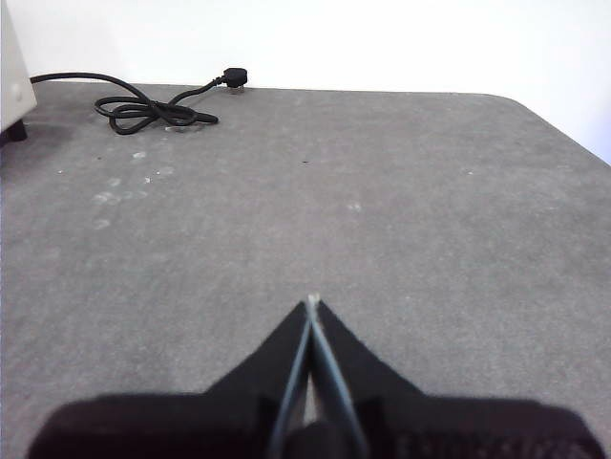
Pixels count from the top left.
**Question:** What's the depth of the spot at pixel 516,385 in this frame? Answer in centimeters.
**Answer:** 25.6 cm

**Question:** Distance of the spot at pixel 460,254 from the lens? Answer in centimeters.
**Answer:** 35.9 cm

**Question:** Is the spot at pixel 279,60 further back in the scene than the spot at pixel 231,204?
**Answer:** Yes

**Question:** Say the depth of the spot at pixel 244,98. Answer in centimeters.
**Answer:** 66.5 cm

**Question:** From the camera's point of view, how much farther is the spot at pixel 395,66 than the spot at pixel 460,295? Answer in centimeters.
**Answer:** 39.7 cm

